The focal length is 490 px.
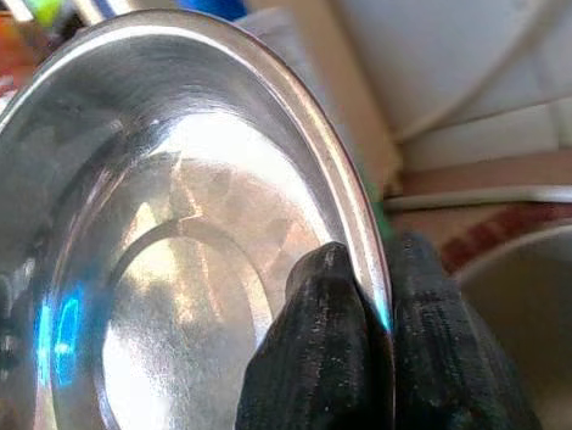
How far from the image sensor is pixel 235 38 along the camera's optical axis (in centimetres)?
9.9

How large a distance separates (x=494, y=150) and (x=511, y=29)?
8.9cm

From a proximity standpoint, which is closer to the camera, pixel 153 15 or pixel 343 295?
pixel 343 295

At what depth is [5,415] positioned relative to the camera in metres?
0.173

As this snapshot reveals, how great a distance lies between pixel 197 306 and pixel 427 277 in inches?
3.27

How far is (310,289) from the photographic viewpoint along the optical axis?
75 millimetres

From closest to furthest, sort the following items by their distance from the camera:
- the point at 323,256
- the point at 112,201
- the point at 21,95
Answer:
the point at 323,256 → the point at 21,95 → the point at 112,201

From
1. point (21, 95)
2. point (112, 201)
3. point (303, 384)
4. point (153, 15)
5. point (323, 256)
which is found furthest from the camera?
point (112, 201)

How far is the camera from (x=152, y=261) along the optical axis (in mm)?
157

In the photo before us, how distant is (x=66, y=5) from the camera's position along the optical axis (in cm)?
30.3

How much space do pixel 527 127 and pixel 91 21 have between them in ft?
0.948

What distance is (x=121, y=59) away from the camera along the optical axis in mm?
133

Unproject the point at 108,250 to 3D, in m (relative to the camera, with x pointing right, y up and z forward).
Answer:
(-0.059, -0.012, 0.170)

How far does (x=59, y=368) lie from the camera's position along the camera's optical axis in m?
0.174

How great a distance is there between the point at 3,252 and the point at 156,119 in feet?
0.243

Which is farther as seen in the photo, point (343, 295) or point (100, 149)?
point (100, 149)

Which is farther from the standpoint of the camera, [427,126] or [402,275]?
[427,126]

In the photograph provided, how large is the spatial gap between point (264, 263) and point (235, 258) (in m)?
0.011

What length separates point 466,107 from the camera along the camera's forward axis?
0.359 m

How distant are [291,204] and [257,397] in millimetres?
64

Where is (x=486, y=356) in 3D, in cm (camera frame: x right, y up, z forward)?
(2.5, -1.8, 5.9)

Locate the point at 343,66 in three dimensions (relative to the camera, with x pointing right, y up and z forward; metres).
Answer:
(0.044, 0.113, 0.376)

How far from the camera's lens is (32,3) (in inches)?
13.14
